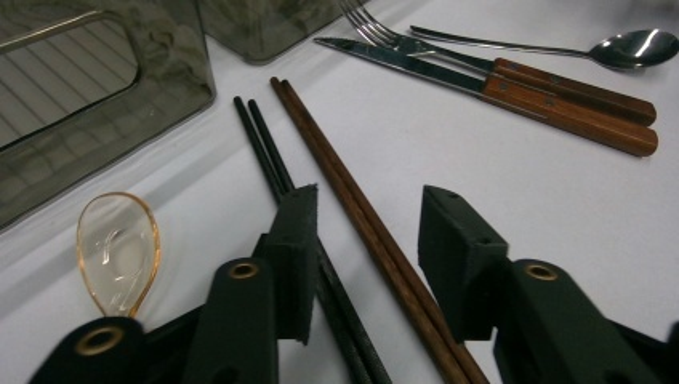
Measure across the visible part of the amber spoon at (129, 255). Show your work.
True span ≈ 3.1 cm
Edge pixels: (77, 255), (159, 255)
Span in pixels = 159 - 77 = 82 px
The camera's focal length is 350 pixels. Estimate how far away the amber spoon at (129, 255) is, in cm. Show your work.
Depth = focal length * true span / span in pixels = 350 * 3.1 / 82 = 13.2 cm
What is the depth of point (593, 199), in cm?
17.8
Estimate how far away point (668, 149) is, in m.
0.21
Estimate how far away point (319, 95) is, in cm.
19.8
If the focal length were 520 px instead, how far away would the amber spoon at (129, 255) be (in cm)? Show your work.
Depth = focal length * true span / span in pixels = 520 * 3.1 / 82 = 19.7 cm
